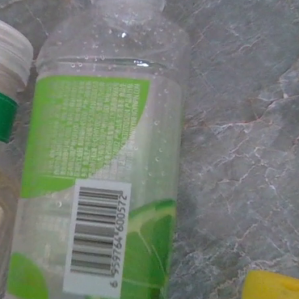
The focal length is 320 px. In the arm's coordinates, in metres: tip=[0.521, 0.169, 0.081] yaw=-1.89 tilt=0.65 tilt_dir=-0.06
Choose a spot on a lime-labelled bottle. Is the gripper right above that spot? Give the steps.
Lime-labelled bottle: at (96, 217)
Going straight down, the gripper lands at: (116, 285)
Offset right in the image ~ -0.005 m
Offset up in the image ~ 0.019 m
Image right, in the arm's axes = (cos(yaw), sin(yaw)) = (cos(-1.89), sin(-1.89)) = (-0.314, -0.949)
Image up, in the arm's axes = (-sin(yaw), cos(yaw)) = (0.949, -0.314)
Move = offset right * image right + offset up * image up = -0.005 * (-0.314, -0.949) + 0.019 * (0.949, -0.314) = (0.020, -0.001) m
New position = tip + move = (0.521, 0.169) + (0.020, -0.001) = (0.541, 0.168) m
Distance to move = sqrt(0.020**2 + (-0.001)**2) = 0.02002 m
Lined up (within 0.02 m)? 0.02002 >= 0.02, so no
